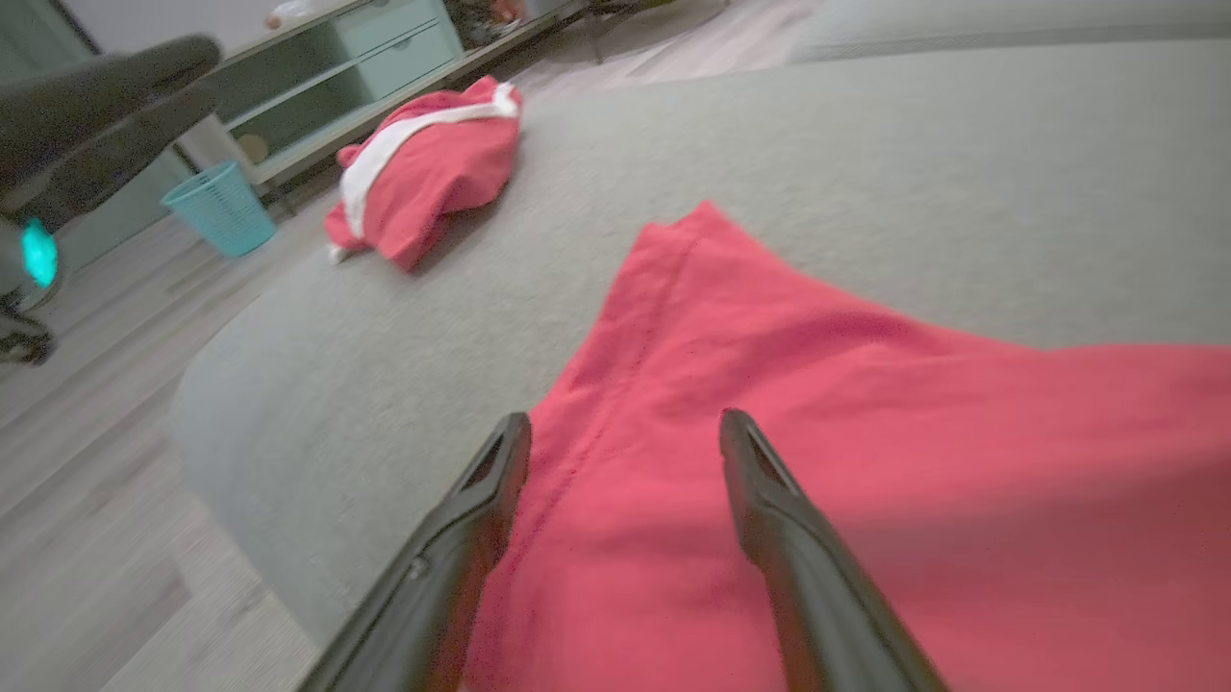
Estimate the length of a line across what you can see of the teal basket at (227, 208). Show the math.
Actual size ≈ 22.4 cm
Edges: (199, 234), (251, 186)
Size in the image = √((251 - 199)² + (234 - 186)²) = 71 px
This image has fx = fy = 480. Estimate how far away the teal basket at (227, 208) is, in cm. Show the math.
Distance = focal length · actual size / size in the image = 480 · 22.4 / 71 = 151.4 cm
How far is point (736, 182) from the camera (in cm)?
23.5
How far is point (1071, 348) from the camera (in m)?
0.12
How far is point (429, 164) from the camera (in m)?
0.28
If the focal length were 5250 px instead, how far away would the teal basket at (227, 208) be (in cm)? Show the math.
Distance = focal length · actual size / size in the image = 5250 · 22.4 / 71 = 1656.3 cm
